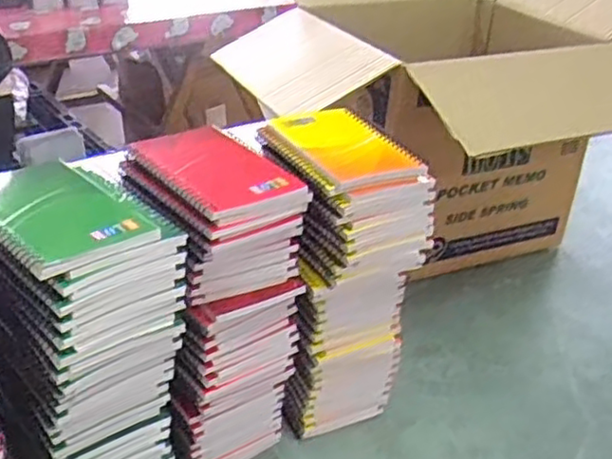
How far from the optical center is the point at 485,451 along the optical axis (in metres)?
0.667

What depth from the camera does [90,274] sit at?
41.2 cm

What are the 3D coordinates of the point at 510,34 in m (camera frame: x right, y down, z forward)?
(0.318, -0.303, 1.079)

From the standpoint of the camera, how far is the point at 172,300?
463 millimetres

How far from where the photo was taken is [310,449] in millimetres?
657

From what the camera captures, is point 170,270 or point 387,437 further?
point 387,437

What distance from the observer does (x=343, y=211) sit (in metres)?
0.527

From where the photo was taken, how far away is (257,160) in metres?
0.548

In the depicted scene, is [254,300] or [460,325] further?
[460,325]

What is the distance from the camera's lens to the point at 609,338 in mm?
805

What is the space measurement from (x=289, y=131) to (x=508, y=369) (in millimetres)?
392

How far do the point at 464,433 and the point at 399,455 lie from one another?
0.250ft

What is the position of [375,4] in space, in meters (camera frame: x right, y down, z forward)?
(0.134, -0.435, 1.339)

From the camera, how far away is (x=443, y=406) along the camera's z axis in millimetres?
723

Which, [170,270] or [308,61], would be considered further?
[308,61]

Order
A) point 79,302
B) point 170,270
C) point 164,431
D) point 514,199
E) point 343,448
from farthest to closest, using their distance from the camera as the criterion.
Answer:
point 514,199
point 343,448
point 164,431
point 170,270
point 79,302

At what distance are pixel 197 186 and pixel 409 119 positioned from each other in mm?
373

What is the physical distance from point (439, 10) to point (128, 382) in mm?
954

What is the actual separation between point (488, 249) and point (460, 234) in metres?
0.056

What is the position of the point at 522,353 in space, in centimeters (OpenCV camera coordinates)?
(25.1, 14.4, 80.8)

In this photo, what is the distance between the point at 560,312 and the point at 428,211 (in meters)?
0.400

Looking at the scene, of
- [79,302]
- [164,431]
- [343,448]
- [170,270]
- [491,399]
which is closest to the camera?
[79,302]

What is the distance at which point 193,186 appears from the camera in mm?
495
